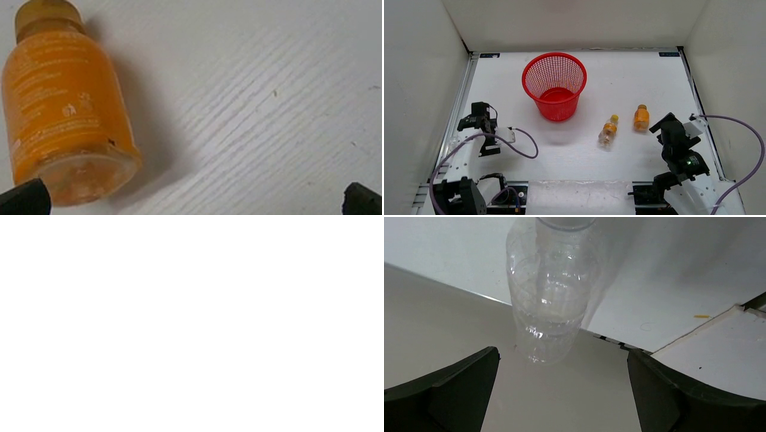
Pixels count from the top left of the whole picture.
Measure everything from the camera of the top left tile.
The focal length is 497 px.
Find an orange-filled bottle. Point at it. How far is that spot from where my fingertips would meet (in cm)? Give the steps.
Where the fingertips would meet: at (194, 194), depth ≈ 14.9 cm
Orange-filled bottle: at (63, 112), depth ≈ 23.4 cm
Ahead = object depth − fingertip depth = 23.4 − 14.9 = 8.5 cm
Right of the fingertips ≈ -6.5 cm
Down from the fingertips ≈ -2.9 cm
Straight-line distance = √(ahead² + right² + down²) = √(8.5² + (-6.5)² + (-2.9)²) = 11.1 cm
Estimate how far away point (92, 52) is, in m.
0.27
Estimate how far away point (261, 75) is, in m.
0.28
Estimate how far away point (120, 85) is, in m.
0.30
